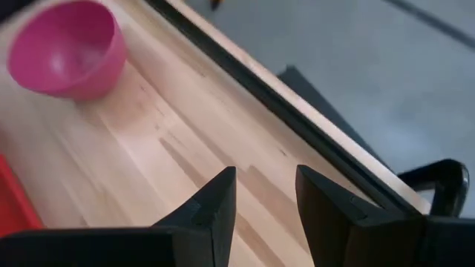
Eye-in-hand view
finger-to-magenta bowl at pixel x=67, y=48 gap - 424 mm.
